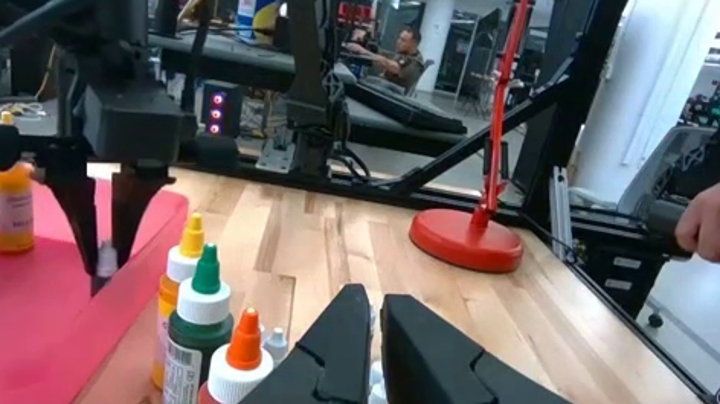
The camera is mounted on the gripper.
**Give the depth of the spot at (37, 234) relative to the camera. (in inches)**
18.2 inches

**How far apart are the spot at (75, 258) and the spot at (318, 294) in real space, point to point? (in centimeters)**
23.1 centimeters

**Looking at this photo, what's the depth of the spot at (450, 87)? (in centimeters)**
433.1 centimeters

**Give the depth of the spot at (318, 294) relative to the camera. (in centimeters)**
48.0 centimeters

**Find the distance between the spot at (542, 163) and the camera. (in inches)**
30.5 inches

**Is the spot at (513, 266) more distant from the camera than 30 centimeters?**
yes

